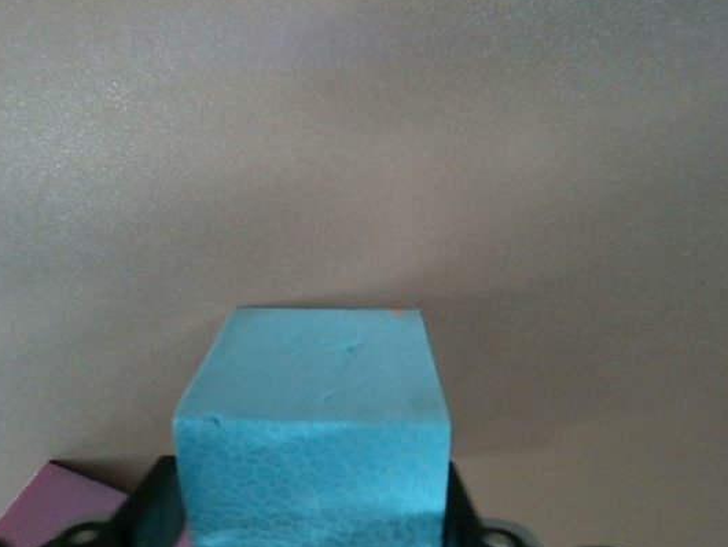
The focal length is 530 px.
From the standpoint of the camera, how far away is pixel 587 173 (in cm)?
15.1

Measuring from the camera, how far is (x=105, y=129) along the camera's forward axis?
0.146 meters

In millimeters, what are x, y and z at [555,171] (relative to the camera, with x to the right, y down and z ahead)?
(53, -28, 150)

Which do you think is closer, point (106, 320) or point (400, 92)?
point (400, 92)

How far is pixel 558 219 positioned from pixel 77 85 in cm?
13.9

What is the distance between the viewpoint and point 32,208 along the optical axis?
154 mm

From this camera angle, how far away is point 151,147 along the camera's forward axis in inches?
5.83

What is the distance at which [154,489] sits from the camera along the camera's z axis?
12.9cm

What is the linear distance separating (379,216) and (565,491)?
0.120m

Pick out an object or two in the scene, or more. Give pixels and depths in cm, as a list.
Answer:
- light blue block [315, 454]: 11.2 cm

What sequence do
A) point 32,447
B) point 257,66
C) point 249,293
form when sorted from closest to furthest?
point 257,66
point 249,293
point 32,447

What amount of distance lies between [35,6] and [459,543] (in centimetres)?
16.9

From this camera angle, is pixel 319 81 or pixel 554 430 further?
pixel 554 430

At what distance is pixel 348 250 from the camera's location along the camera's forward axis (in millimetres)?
158

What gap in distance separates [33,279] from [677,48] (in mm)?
194

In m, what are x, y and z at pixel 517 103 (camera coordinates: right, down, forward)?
(0.040, -0.045, 0.144)

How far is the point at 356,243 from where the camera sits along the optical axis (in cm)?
15.8

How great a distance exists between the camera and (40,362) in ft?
0.565
